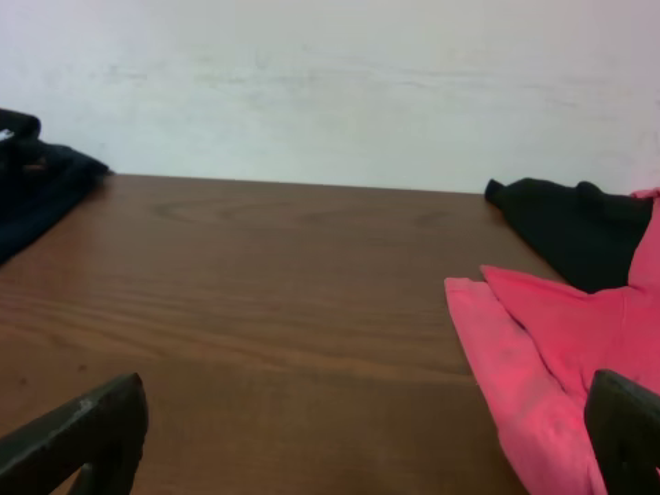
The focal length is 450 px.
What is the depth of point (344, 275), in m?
0.44
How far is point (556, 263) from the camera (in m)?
0.45
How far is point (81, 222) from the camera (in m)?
0.53
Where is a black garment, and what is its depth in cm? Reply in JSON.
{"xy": [579, 224], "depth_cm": 50.2}
